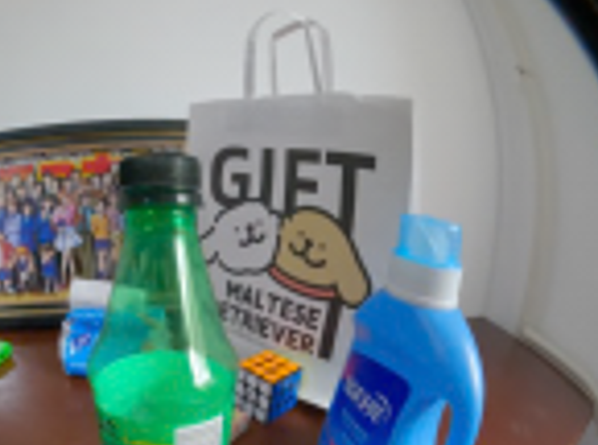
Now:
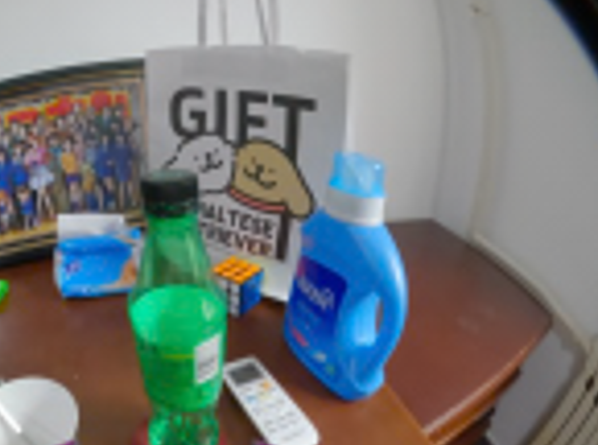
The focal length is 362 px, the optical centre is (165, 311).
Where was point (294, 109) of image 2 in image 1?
[351, 168]
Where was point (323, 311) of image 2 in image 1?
[374, 424]
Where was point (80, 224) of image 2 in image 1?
[95, 293]
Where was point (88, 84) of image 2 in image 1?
[129, 143]
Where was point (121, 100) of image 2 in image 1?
hidden
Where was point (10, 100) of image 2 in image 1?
[46, 150]
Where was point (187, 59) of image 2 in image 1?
[232, 114]
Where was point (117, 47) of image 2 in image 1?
[164, 107]
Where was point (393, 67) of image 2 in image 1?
[449, 147]
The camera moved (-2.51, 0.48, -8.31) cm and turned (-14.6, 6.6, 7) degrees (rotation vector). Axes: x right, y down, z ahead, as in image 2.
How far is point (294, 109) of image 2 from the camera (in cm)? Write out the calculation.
Same point in image 1: (351, 168)
Lens distortion: too large to triangulate
Depth ≈ 34.7 cm
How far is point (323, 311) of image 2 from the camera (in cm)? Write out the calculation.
Same point in image 1: (374, 424)
Lens distortion: too large to triangulate
Depth ≈ 34.4 cm
